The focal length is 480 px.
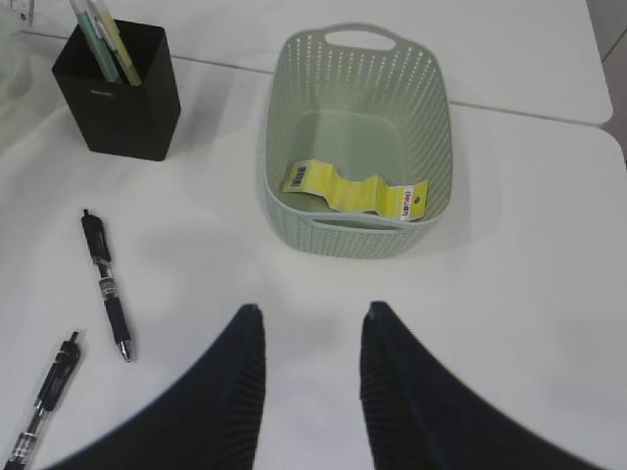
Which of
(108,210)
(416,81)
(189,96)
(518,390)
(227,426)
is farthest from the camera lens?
(189,96)

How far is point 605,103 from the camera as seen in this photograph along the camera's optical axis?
0.568 meters

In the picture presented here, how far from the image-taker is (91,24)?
0.418 m

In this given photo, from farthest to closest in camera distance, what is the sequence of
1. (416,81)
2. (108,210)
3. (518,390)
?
(416,81), (108,210), (518,390)

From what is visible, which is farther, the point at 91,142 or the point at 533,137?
the point at 533,137

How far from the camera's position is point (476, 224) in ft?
1.534

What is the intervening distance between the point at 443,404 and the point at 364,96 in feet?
1.535

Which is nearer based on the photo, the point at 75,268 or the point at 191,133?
the point at 75,268

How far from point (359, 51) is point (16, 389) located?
41.0 centimetres

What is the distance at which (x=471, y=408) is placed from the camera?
0.074 meters

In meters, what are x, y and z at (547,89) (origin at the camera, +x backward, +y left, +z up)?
(-0.573, -0.274, 0.149)

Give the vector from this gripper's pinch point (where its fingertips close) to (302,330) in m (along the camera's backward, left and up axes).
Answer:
(-0.278, 0.010, -0.070)

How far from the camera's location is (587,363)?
1.324 feet

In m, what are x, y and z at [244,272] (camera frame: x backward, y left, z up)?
(-0.422, 0.063, -0.050)

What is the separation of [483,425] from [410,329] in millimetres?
350

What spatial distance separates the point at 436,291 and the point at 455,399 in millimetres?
363

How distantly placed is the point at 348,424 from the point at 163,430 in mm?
326

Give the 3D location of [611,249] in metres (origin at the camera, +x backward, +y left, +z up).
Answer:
(-0.464, -0.283, -0.032)

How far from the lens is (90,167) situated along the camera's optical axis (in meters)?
0.466

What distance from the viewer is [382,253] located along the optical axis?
412 mm

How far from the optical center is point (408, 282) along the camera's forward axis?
430 millimetres

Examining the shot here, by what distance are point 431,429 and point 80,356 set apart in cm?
37.4

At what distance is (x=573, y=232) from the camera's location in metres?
0.471

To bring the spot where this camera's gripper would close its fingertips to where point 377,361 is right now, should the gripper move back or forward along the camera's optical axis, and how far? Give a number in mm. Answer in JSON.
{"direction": "back", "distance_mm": 23}

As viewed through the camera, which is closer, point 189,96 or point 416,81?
point 416,81

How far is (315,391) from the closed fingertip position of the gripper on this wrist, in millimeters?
277

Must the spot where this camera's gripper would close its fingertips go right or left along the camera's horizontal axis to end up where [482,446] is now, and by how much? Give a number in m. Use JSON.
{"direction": "right", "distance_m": 0.023}
